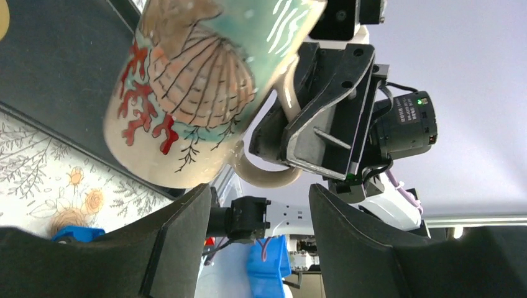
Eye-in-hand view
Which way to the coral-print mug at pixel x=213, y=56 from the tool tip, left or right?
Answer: left
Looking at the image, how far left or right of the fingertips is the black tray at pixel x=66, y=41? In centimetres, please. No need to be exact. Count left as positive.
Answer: 22
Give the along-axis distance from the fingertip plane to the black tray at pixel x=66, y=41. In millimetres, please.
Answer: 205
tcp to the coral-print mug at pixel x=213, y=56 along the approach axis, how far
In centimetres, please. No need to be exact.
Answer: 3
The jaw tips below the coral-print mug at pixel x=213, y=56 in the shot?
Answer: yes
